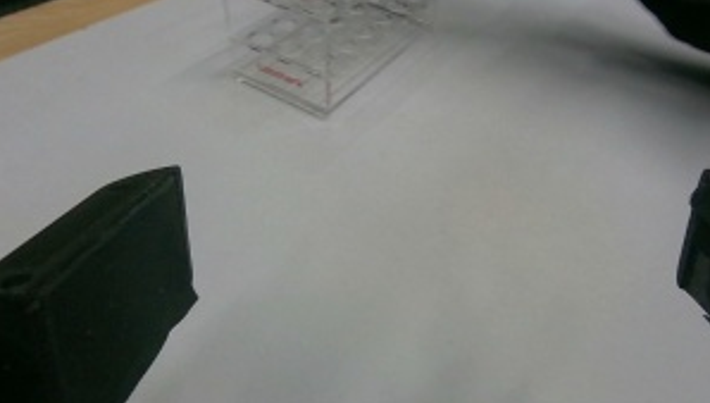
Measured from the camera, is pixel column 482, row 51 farther than pixel column 415, row 308? Answer: yes
Measured from the camera, is pixel column 410, row 397 farther than pixel column 573, row 20? Answer: no
Measured from the camera, is pixel column 670, row 311 farther than pixel column 687, row 106? Answer: no
At what distance from the camera does pixel column 394, row 346 appear? Tell me briefly. Answer: Close to 23.3 centimeters.
